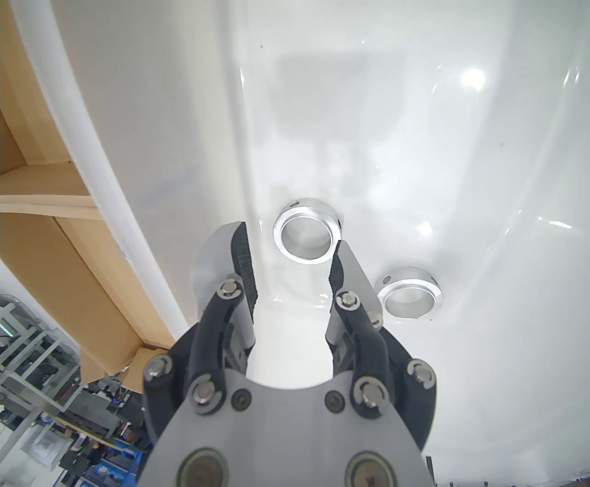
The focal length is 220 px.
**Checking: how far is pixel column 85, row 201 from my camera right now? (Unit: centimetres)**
11 cm

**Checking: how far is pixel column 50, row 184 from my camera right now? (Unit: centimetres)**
14 cm

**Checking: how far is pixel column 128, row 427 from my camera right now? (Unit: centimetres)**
282 cm

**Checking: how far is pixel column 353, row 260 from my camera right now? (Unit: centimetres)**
11 cm

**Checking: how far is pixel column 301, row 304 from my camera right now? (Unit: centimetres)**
22 cm

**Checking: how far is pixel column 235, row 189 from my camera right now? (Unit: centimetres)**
16 cm

